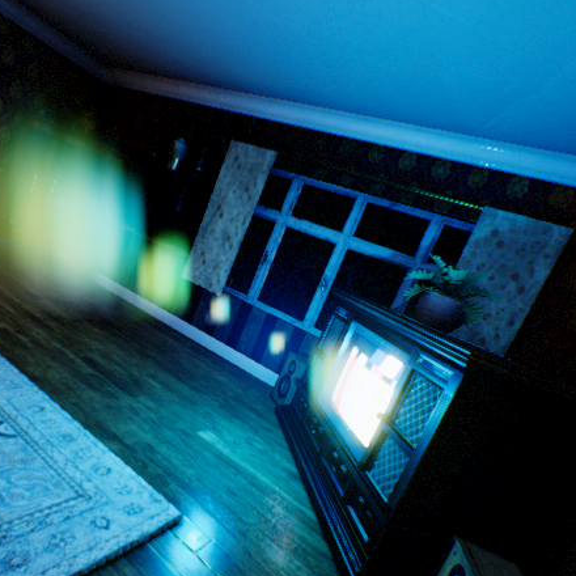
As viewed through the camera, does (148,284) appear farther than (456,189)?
Yes

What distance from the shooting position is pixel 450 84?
3592 mm

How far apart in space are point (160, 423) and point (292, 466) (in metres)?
1.09

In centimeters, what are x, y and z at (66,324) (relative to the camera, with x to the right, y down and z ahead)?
(-234, 39, 419)

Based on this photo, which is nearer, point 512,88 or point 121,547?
point 121,547

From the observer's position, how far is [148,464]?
2.43 metres

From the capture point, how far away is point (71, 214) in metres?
6.24

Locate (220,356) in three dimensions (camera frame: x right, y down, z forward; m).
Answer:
(-0.90, 0.92, 5.35)

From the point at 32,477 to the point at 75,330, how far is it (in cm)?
250

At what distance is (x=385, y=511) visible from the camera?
2220mm

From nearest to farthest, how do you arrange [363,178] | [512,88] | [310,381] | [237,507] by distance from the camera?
[237,507] → [512,88] → [310,381] → [363,178]

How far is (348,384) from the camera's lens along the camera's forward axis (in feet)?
10.8

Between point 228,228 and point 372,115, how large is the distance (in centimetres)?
209

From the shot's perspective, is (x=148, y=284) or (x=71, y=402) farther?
(x=148, y=284)

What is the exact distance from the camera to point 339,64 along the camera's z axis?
395cm

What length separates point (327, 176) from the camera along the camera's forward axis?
16.6 feet

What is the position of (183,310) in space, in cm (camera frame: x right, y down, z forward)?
(-147, 34, 574)

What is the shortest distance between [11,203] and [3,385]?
4616mm

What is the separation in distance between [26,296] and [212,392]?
8.07ft

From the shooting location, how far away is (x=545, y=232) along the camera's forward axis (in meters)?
3.98

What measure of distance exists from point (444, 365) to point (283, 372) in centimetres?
250

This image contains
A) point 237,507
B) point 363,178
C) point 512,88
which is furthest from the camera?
point 363,178

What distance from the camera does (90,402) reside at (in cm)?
285
